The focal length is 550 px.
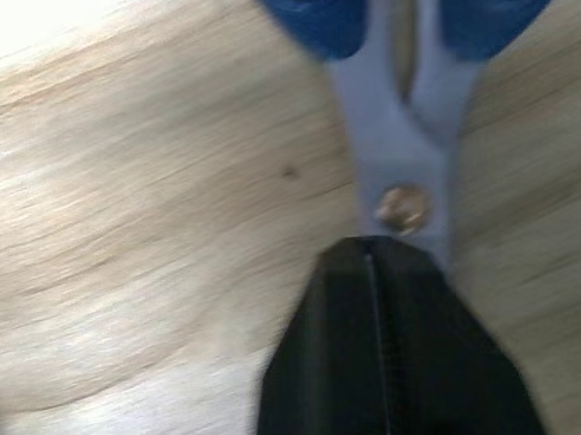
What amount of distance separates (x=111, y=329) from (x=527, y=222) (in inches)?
3.58

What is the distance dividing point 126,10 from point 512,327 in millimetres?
104

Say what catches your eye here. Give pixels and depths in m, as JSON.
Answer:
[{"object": "pivot", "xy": [402, 208], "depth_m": 0.109}]

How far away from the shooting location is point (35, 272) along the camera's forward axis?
12.0 cm

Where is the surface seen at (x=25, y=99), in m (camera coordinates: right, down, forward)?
(-0.055, -0.025, 0.117)

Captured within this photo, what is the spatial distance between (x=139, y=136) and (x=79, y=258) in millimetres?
29

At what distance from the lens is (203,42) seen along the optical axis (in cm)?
11.3

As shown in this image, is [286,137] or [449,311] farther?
[286,137]

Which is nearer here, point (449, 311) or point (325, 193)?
point (449, 311)

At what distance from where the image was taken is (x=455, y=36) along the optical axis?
0.105 m

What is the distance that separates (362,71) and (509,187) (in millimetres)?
39

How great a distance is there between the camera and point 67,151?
11.7 centimetres

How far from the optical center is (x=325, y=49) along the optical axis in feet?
0.353

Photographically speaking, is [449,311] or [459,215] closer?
[449,311]

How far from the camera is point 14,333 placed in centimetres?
12.2

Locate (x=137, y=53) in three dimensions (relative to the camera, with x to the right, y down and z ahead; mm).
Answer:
(-31, -34, 114)

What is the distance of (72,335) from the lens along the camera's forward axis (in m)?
0.121

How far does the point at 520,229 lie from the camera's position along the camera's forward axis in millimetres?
111
